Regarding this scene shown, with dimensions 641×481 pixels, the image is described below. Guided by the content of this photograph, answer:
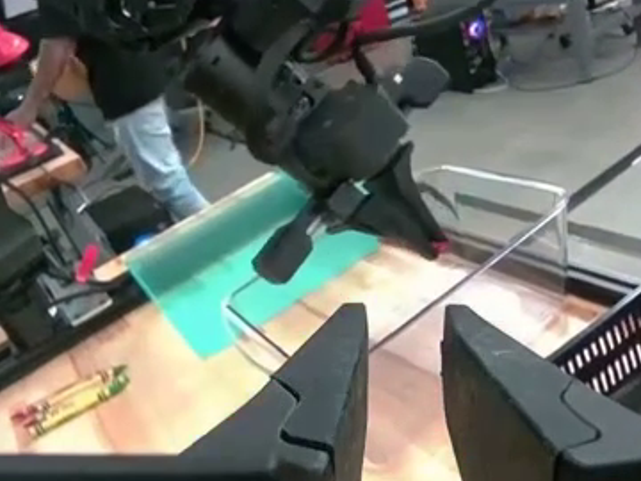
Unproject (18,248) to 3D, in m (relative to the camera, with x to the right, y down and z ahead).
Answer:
(-0.310, 0.008, 0.618)

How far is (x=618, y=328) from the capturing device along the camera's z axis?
355 mm

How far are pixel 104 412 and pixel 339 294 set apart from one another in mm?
246

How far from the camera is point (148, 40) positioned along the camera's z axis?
35.4cm

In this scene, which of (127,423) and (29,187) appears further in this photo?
(29,187)

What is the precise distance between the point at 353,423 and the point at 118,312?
2.232ft

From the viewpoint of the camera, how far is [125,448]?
49.7 centimetres

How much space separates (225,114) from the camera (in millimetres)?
367

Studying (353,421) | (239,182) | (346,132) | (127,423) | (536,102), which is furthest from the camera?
(239,182)

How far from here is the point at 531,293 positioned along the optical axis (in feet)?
1.351

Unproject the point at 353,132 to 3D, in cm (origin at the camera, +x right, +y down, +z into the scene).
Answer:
(1.9, -6.1, 32.9)

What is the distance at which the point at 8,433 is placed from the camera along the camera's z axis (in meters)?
0.576

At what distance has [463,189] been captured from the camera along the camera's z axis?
0.512 meters

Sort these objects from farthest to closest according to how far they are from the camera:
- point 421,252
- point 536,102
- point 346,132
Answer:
point 536,102 > point 421,252 > point 346,132

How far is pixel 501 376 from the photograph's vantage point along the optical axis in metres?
0.076

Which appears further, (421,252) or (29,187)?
(29,187)

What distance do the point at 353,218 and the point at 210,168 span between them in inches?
139.31

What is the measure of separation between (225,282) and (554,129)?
249.0 cm

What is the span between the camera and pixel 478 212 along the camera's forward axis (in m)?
0.513

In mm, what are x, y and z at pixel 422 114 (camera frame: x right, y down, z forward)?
(634, -774, 3547)

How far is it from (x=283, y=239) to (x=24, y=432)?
380mm

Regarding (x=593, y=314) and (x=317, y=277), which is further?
(x=317, y=277)

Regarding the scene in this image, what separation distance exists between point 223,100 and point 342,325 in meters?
0.288
